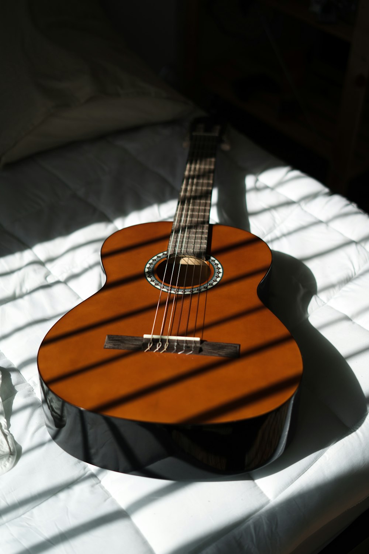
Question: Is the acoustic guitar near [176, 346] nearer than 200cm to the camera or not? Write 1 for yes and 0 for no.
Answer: 1

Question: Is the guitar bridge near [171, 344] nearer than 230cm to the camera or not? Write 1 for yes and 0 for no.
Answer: 1

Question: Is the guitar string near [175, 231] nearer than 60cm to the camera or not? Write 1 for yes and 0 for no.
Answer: 0

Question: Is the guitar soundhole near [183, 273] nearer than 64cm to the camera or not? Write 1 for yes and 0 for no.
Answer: 0

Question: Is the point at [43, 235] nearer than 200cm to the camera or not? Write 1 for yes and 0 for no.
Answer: 1

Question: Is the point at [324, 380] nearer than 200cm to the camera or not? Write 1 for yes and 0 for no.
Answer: 1

